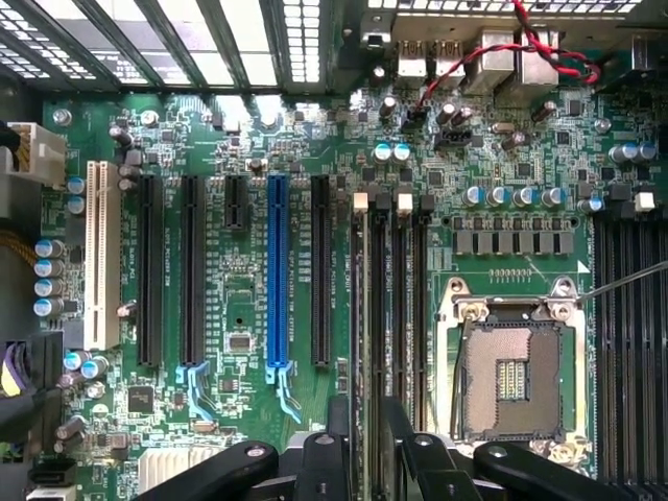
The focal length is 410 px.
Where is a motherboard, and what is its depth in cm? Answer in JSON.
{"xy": [267, 256], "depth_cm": 20.1}
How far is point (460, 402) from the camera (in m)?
0.202
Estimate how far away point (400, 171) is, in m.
0.205
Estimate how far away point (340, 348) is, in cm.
20.2
